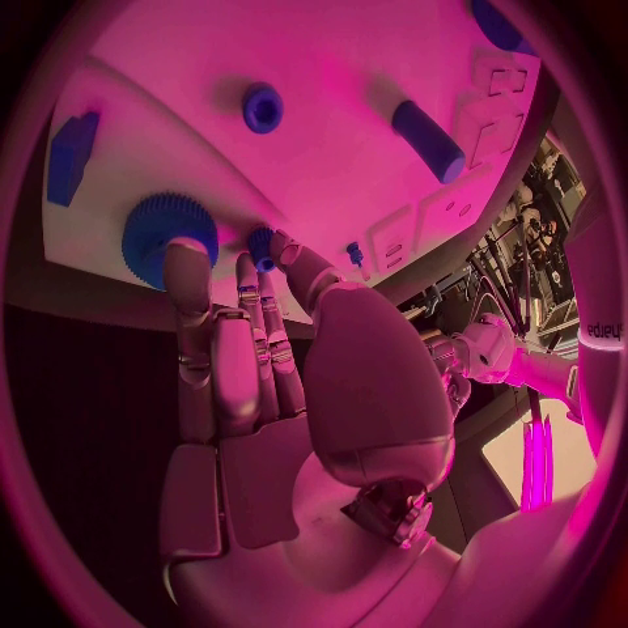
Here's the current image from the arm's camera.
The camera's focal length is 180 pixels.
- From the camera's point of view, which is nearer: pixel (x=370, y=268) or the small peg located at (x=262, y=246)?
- the small peg located at (x=262, y=246)
